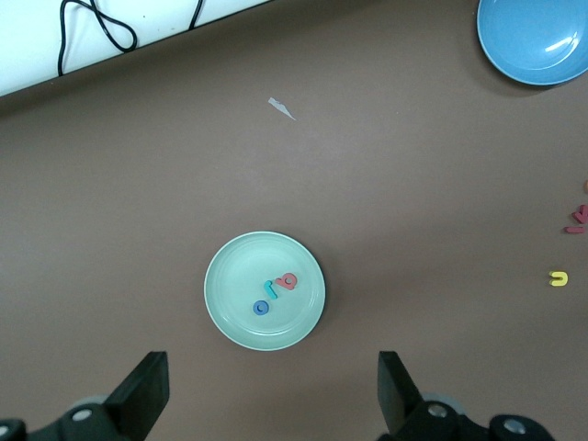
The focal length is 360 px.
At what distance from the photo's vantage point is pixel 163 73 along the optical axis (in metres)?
0.581

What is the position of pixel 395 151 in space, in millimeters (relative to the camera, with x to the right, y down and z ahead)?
(157, -117, 565)

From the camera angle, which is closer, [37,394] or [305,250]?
[305,250]

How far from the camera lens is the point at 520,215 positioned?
1.835ft

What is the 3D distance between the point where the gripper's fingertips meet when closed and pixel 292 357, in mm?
471

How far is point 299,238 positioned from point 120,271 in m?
0.317

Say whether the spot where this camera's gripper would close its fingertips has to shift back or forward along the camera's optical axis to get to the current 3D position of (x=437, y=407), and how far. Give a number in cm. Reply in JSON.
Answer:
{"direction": "back", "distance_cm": 6.0}

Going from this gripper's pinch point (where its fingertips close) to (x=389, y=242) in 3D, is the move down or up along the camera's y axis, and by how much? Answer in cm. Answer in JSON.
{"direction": "up", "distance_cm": 3.4}

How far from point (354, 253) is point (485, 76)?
1.119 ft

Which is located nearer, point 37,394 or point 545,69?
point 545,69

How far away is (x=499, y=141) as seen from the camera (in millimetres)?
552

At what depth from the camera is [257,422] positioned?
619 mm

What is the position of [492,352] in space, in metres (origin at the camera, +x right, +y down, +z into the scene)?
(0.322, 0.210, 0.580)

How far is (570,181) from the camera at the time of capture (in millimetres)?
549

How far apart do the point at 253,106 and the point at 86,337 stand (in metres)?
0.499

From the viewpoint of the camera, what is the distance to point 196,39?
1.878 ft

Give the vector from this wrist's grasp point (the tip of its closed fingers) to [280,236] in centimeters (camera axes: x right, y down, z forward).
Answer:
(-1.5, -4.3, 40.6)

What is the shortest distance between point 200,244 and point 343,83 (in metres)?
0.351

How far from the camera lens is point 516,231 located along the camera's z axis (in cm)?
56.2

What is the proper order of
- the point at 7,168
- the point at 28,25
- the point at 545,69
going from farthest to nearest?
the point at 7,168, the point at 28,25, the point at 545,69

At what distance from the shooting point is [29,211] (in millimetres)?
616

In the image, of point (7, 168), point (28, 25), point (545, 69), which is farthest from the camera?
point (7, 168)

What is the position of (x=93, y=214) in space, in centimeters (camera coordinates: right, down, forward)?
(-35.0, -1.7, 60.9)

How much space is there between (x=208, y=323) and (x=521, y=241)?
532 millimetres

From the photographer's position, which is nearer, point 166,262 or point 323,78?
point 323,78

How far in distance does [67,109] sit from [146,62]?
159 millimetres

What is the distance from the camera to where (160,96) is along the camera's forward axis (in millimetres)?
584
